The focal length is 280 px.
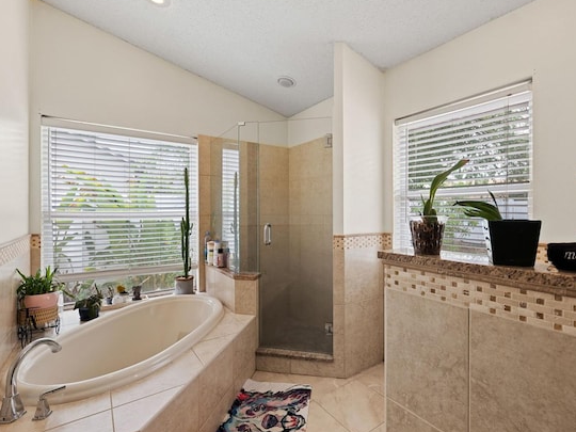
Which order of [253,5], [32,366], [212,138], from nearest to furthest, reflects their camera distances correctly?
1. [32,366]
2. [253,5]
3. [212,138]

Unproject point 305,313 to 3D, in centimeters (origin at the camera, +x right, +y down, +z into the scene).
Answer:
(16, 86, 254)

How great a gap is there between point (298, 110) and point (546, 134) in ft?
7.43

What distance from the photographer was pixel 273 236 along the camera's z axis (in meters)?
2.59

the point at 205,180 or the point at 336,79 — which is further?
the point at 205,180

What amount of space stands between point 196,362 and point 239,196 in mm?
1365

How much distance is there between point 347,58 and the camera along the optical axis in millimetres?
2103

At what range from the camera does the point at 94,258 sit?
7.99ft

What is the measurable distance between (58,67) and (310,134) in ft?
6.61

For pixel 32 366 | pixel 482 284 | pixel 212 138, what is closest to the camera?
pixel 482 284

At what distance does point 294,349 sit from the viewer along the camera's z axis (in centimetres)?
226

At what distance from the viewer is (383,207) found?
2.42 metres

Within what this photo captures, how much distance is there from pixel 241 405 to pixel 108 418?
2.93 feet

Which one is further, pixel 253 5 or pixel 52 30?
pixel 52 30

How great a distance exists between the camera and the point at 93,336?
1935 mm

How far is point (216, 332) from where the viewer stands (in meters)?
1.92

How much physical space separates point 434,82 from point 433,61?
16 cm

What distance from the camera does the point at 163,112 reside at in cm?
263

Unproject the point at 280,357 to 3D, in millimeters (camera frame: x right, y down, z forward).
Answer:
(-55, 1084, 2202)

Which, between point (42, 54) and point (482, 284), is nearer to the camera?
point (482, 284)

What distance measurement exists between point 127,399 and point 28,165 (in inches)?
72.8

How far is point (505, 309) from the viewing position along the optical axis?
61 cm

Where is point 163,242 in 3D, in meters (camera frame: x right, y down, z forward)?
(-1.15, 0.25, 2.72)
